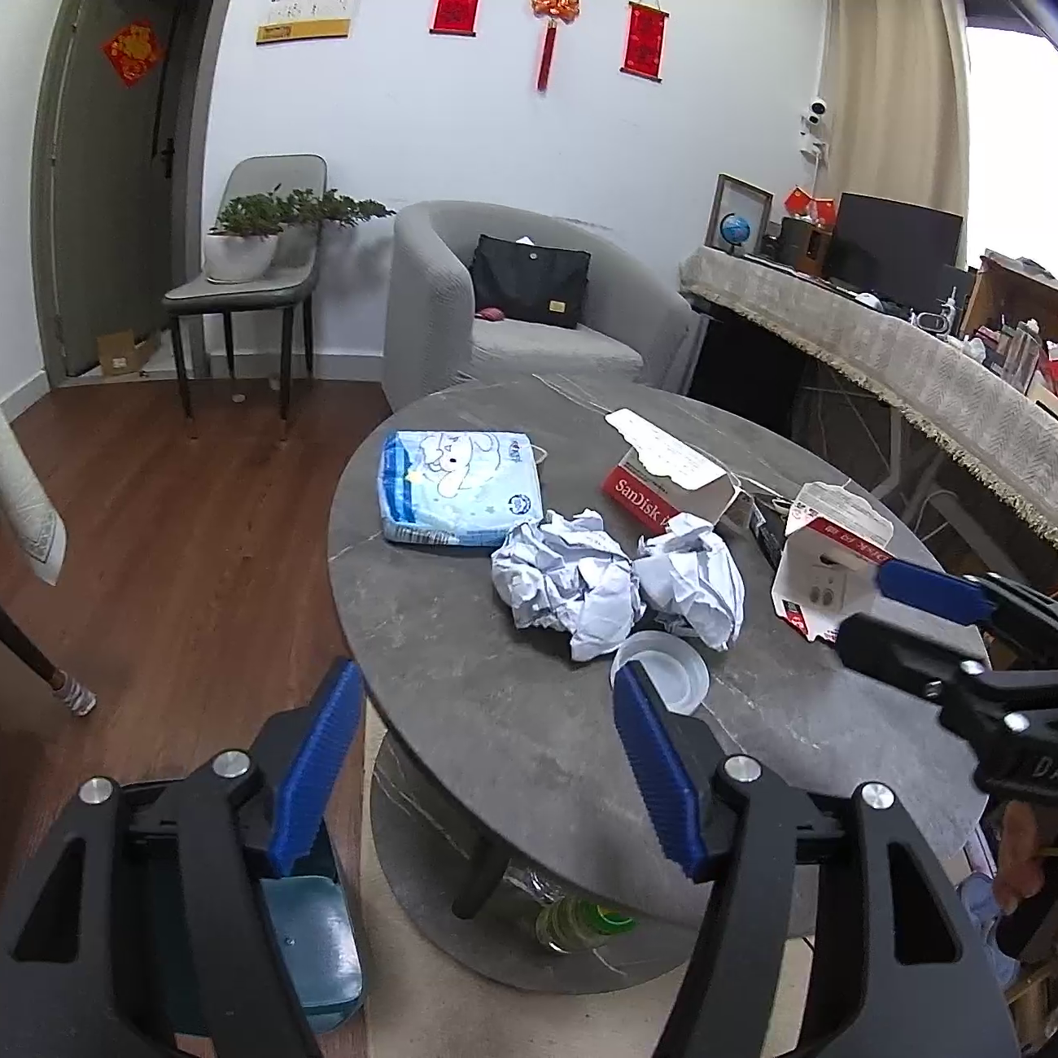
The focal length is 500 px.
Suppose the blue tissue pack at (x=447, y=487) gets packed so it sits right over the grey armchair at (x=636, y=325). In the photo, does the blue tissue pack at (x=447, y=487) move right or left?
right

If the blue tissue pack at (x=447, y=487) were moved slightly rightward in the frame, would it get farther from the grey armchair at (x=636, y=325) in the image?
no

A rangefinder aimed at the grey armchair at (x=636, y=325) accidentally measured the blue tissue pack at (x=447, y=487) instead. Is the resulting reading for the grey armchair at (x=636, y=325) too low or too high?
too low

